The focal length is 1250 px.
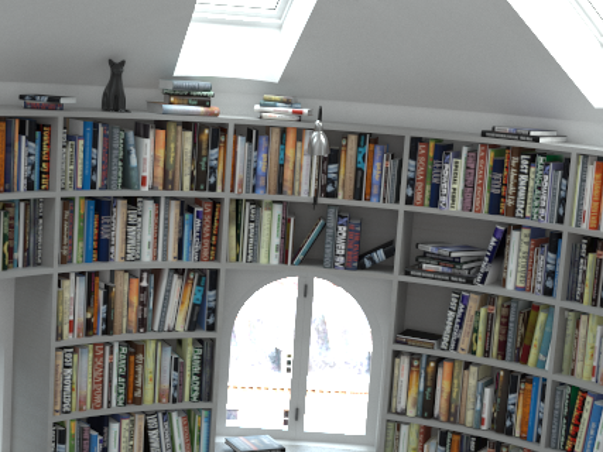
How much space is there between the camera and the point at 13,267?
6146 millimetres

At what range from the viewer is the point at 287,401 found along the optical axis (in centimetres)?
3261

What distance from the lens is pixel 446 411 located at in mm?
6704

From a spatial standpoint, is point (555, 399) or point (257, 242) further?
point (257, 242)

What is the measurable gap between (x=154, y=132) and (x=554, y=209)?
208cm

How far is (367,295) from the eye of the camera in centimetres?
710

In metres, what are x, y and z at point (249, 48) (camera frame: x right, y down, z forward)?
(-0.28, -0.95, 6.76)

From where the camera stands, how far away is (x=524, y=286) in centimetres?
648

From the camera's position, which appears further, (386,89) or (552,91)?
(386,89)

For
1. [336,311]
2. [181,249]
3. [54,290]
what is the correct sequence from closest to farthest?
[54,290] < [181,249] < [336,311]

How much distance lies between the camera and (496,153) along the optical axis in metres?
6.52

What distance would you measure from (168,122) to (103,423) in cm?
162

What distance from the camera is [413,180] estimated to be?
6.65m

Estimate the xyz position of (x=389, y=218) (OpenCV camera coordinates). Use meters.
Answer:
(0.49, -0.04, 6.99)

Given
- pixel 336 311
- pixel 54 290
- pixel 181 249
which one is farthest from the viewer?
pixel 336 311

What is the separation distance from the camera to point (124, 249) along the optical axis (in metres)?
6.54

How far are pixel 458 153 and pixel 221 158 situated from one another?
49.6 inches

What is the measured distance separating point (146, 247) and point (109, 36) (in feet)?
3.70

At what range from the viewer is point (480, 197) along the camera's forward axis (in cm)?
652

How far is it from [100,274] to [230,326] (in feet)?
3.13

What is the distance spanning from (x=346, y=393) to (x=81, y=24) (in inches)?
1094

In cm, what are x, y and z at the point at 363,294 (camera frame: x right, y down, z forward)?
(35, 39, 710)

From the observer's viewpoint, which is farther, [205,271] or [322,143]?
[205,271]
